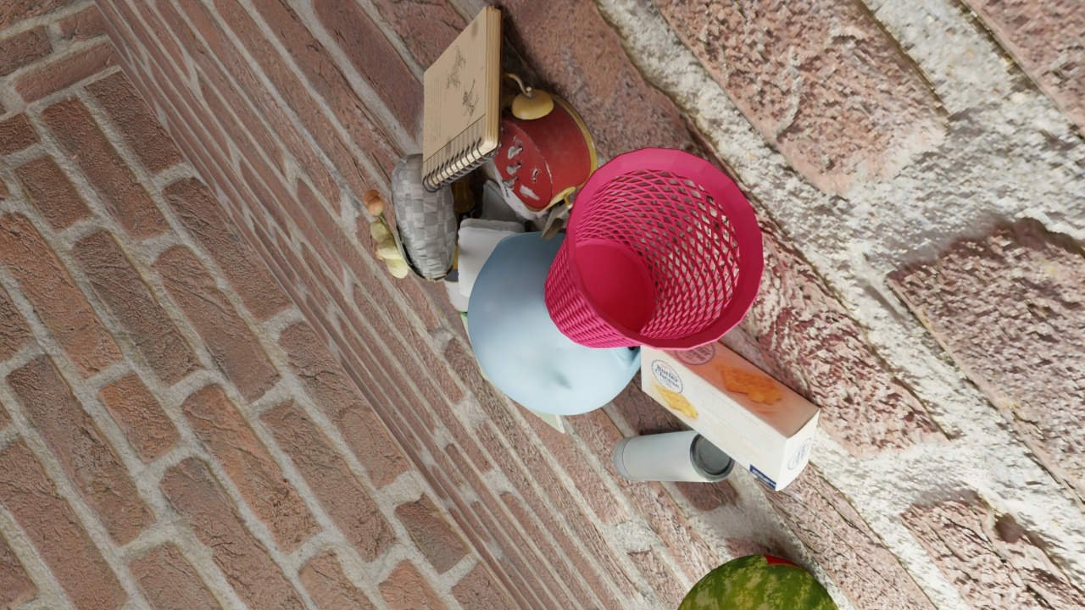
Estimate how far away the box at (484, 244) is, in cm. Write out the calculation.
Opposite edges: (523, 222), (462, 294)
True size across the view: about 14.0 cm
Size in the image = sqrt((523 - 462)^2 + (294 - 222)^2) = 94 px
Focal length: about 780 px
Depth = focal length * true size / size in the image = 780 * 14.0 / 94 = 116.2 cm
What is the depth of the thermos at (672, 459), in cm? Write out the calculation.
Opposite edges: (612, 458), (732, 459)
True size across the view: about 16.4 cm
Size in the image = sqrt((732 - 612)^2 + (459 - 458)^2) = 120 px
Depth = focal length * true size / size in the image = 780 * 16.4 / 120 = 106.6 cm
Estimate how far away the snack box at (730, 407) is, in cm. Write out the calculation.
Opposite edges: (642, 347), (805, 467)
True size across the view: about 22.9 cm
Size in the image = sqrt((805 - 642)^2 + (467 - 347)^2) = 202 px
Depth = focal length * true size / size in the image = 780 * 22.9 / 202 = 88.4 cm
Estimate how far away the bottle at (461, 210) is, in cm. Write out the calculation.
Opposite edges: (455, 181), (456, 269)
True size across the view: about 13.2 cm
Size in the image = sqrt((456 - 455)^2 + (269 - 181)^2) = 88 px
Depth = focal length * true size / size in the image = 780 * 13.2 / 88 = 117.0 cm
